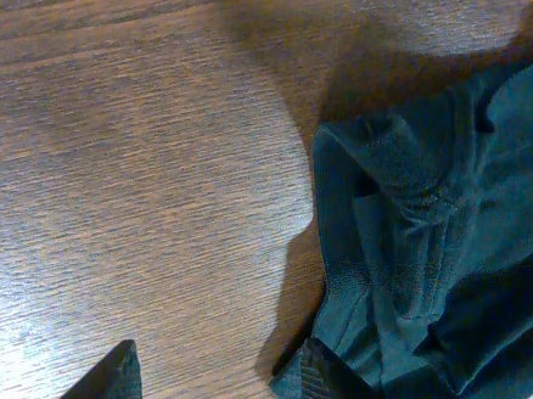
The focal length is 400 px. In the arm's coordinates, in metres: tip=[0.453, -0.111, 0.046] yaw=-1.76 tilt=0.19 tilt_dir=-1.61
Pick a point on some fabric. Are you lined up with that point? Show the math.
Fabric: at (499, 257)
Where the gripper would land: (193, 250)
Error right in the picture: about 0.118 m
Error up in the picture: about -0.006 m
Picture right, in the arm's axes = (cos(yaw), sin(yaw)) = (cos(-1.76), sin(-1.76)) = (-0.188, -0.982)
Picture up, in the arm's axes = (-sin(yaw), cos(yaw)) = (0.982, -0.188)
Move = error right * picture right + error up * picture up = 0.118 * (-0.188, -0.982) + (-0.006) * (0.982, -0.188) = (-0.028, -0.115) m
New position = tip + move = (0.453, -0.111) + (-0.028, -0.115) = (0.425, -0.226) m
Distance to move = sqrt((-0.028)^2 + (-0.115)^2) = 0.118 m
Lined up (within 0.02 m)? 0.118 >= 0.02, so no
